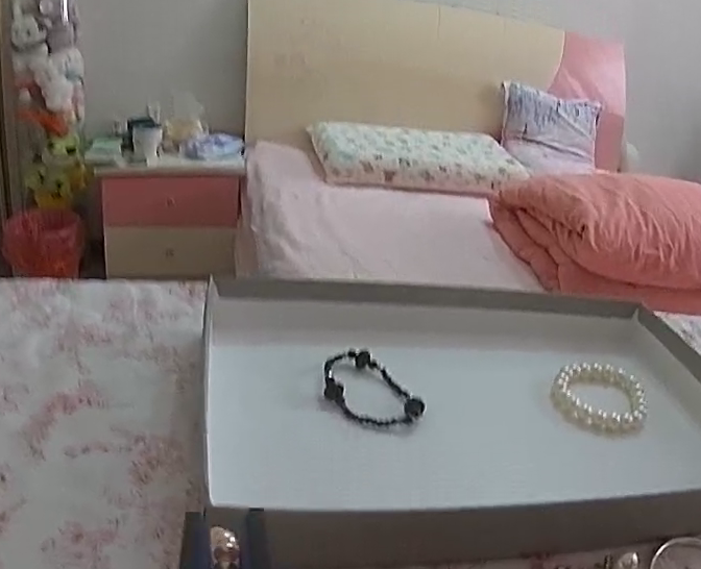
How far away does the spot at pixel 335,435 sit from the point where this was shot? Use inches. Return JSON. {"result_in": 12.5}
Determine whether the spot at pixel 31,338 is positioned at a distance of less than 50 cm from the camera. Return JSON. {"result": true}
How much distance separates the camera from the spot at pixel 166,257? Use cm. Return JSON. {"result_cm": 198.6}
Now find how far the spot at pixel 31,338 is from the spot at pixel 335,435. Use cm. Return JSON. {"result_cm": 20.3}
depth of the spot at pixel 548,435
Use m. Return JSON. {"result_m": 0.341}
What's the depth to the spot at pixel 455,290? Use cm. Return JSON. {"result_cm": 43.0}
